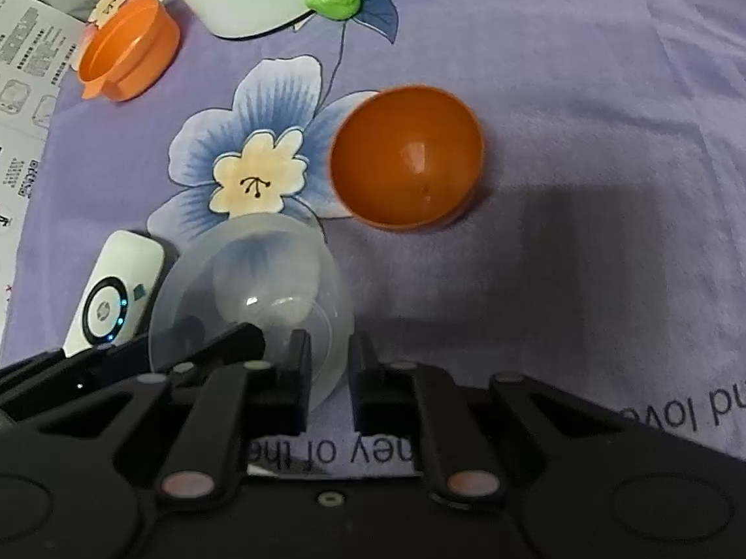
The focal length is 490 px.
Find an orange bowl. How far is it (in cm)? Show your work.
Location: (406, 157)
Opposite edges: (329, 169), (484, 147)
Apparent size = sqrt((484 - 329)**2 + (169 - 147)**2) = 157 px
Actual size ~ 6.5 cm
Depth = focal length * actual size / apparent size = 490 * 6.5 / 157 = 20.3 cm
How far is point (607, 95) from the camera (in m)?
0.20
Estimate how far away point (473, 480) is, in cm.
5.5
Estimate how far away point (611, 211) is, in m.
0.18
